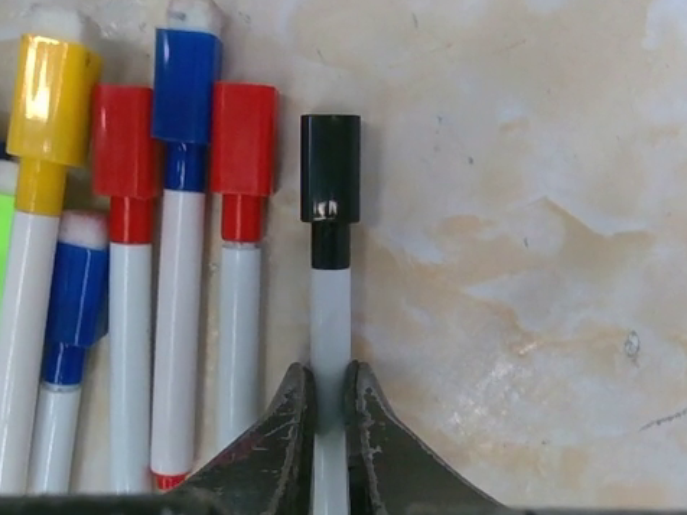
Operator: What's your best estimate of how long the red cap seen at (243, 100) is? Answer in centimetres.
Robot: about 3.3 centimeters
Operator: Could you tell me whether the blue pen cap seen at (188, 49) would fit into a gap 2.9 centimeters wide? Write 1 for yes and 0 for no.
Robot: 1
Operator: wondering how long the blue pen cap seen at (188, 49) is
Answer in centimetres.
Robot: about 2.2 centimeters
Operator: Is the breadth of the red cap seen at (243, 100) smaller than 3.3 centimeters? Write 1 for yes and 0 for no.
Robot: 1
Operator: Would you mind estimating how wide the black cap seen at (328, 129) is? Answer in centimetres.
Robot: about 1.2 centimeters
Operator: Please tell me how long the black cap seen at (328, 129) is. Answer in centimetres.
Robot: about 2.2 centimeters
